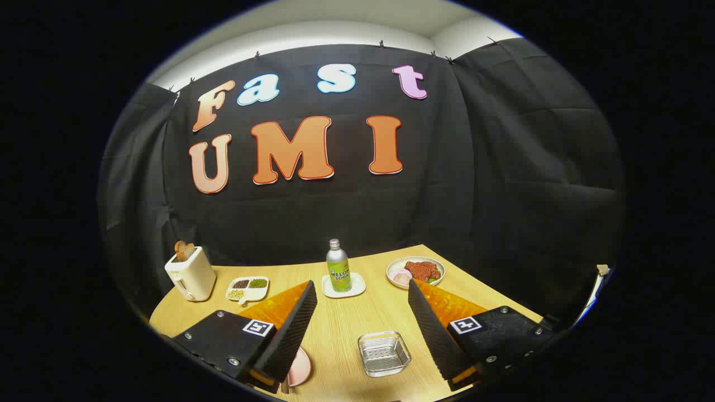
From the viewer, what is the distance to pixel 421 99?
0.739m

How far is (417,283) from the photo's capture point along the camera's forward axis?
12.9cm

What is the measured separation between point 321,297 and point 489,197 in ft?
2.832

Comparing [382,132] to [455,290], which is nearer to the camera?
[455,290]

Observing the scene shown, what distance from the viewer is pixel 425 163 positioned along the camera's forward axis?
0.807 metres

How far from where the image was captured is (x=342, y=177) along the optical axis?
2.493ft

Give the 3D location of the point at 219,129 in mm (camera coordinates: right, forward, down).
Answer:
(-692, 603, -441)

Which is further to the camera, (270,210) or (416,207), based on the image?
(416,207)

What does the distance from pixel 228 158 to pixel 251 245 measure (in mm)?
494

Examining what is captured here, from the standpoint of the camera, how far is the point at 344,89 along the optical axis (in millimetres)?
669

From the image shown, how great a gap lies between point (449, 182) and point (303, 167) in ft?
2.236

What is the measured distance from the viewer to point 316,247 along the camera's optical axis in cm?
80.8

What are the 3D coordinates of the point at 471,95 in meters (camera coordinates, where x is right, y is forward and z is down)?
(0.578, 0.649, -0.689)

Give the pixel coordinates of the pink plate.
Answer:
(299,367)

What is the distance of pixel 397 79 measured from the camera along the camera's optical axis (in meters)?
0.692

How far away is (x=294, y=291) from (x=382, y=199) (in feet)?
2.351

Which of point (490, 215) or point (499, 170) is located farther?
point (490, 215)

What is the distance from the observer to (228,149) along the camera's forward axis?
640 mm
